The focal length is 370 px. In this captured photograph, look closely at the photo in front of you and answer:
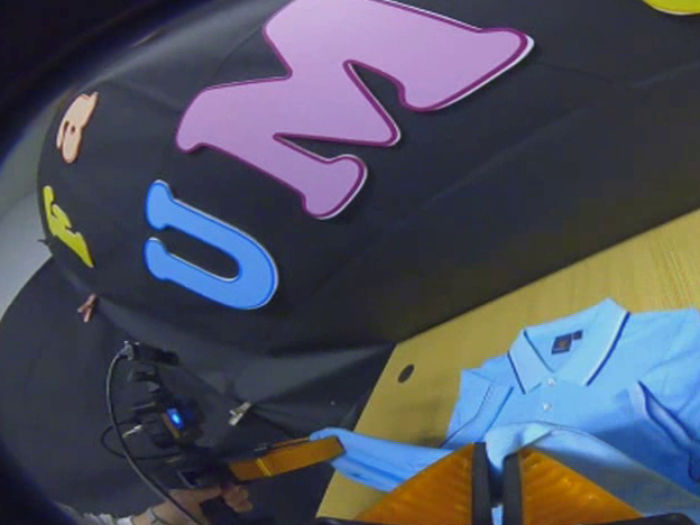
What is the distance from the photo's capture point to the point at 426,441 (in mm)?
501

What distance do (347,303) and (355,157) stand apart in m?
0.351

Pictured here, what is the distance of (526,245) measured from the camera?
1.548 feet

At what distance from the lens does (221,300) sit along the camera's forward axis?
764 mm

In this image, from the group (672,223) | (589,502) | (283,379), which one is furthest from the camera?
(283,379)

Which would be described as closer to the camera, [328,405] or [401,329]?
[401,329]

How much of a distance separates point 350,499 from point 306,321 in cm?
44.0

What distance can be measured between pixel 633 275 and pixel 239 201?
0.565 meters

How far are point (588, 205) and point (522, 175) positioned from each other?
0.340 feet

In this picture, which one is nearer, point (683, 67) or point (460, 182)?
point (683, 67)

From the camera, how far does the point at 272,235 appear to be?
1.879 ft

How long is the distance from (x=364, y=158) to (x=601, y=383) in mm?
396

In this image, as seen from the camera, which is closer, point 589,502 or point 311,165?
point 589,502

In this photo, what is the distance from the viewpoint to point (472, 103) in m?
0.329

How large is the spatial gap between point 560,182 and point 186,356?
1003mm

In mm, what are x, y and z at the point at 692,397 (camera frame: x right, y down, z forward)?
(264, 122, 167)

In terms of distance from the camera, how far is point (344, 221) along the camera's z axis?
0.519 m

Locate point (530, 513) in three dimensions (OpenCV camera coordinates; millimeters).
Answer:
(42, 79, 66)

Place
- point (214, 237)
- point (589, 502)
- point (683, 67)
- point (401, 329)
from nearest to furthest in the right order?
1. point (589, 502)
2. point (683, 67)
3. point (214, 237)
4. point (401, 329)

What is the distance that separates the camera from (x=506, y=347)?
0.489m

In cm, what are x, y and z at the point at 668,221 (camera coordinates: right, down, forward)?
(41.1, -8.1, 33.8)

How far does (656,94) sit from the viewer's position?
0.228 meters

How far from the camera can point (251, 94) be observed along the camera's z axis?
38.5 cm
